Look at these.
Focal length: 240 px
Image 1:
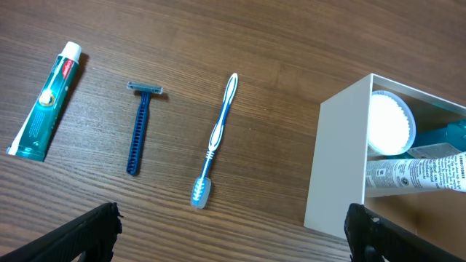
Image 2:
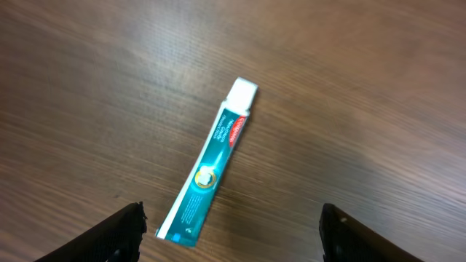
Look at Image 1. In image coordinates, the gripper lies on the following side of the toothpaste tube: right.
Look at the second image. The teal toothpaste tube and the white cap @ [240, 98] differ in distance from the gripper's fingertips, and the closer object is the white cap.
